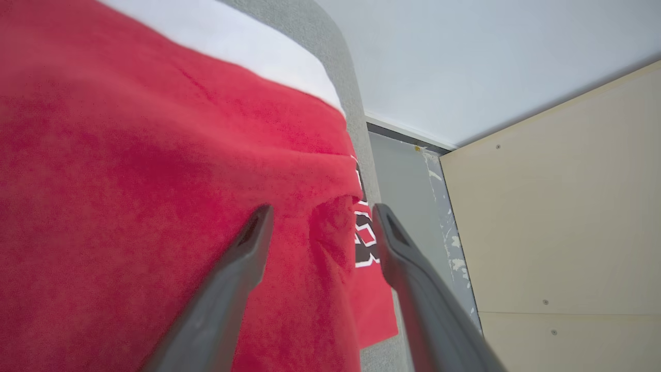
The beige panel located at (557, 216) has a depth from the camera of 72.4 cm.
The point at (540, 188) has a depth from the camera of 77.2 cm.
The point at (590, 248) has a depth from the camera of 60.0 cm.
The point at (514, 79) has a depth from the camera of 60.7 cm.
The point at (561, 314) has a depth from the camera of 64.7 cm.
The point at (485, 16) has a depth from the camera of 45.0 cm.
